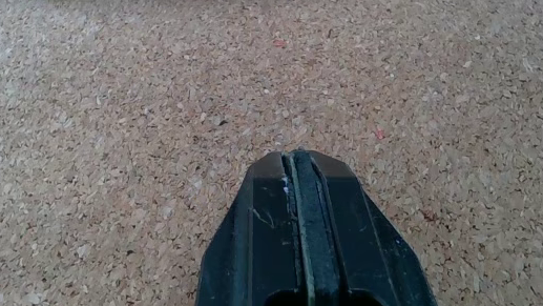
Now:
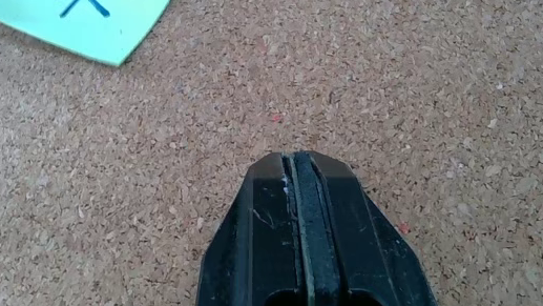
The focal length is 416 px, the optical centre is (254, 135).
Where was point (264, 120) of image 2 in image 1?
[269, 45]
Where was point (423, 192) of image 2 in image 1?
[400, 110]
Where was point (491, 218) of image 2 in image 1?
[456, 133]
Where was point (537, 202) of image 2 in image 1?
[497, 125]
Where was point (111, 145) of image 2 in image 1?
[132, 53]
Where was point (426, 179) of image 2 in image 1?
[404, 100]
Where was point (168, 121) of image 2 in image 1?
[184, 39]
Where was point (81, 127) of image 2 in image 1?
[106, 37]
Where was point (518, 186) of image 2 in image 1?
[482, 112]
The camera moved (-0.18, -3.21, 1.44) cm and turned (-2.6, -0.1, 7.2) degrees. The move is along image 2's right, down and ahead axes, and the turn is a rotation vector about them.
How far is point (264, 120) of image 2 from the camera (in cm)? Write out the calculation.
Match in image 1: (269, 45)
Lens distortion: small
Without the rotation = (269, 45) rotated by (2.6, 0.1, -7.2) degrees = (257, 24)
Shift in y = 24 - 120 = -96 px
Pixels from centre = 24 - 135 = -111 px
Depth = (focal length * move down - pixels from centre * move ahead) / shift = (416 * (-3.21) - (-111) * 1.44) / (-96) = (-1335.36 - (-159.84)) / (-96) = -1175.52 / (-96) = 12.2 cm
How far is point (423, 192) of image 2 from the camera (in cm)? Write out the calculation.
Match in image 1: (400, 110)
Lens distortion: small
Without the rotation = (400, 110) rotated by (2.6, 0.1, -7.2) degrees = (396, 73)
Shift in y = 73 - 192 = -119 px
Pixels from centre = 73 - 135 = -62 px
Depth = (focal length * move down - pixels from centre * move ahead) / shift = (416 * (-3.21) - (-62) * 1.44) / (-119) = (-1335.36 - (-89.28)) / (-119) = -1246.08 / (-119) = 10.5 cm
